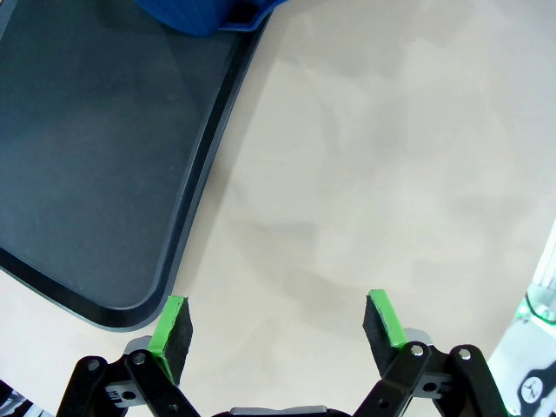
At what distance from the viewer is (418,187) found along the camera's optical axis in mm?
208

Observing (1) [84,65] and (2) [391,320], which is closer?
(2) [391,320]

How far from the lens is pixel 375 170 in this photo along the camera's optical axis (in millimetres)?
206

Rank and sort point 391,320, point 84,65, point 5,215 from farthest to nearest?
1. point 5,215
2. point 84,65
3. point 391,320

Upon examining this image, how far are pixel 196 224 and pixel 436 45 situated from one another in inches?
8.61

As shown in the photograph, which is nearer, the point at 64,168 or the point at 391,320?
the point at 391,320

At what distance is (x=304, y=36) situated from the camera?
0.189 m

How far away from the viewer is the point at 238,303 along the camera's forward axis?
224 mm

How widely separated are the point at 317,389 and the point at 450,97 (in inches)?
10.13

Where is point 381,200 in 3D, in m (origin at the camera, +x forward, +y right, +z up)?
(0.210, 0.072, 0.009)

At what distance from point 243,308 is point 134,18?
23.1 cm

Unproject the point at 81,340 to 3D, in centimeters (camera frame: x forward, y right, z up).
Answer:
(23.3, -18.0, -11.6)

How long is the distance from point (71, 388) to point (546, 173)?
34.4 centimetres

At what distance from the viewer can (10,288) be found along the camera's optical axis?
22.5 centimetres

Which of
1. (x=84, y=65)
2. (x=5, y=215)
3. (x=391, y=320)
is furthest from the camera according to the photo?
(x=5, y=215)

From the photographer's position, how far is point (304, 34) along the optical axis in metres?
0.189

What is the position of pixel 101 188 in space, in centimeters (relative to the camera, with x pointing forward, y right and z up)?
(20.6, -12.9, 1.8)

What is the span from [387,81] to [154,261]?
209 mm

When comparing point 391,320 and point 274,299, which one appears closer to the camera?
point 391,320

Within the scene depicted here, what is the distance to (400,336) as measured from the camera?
0.102 meters

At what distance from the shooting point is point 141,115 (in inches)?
7.75

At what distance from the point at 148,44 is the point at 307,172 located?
14.5 centimetres

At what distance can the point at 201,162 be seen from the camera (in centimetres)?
20.2
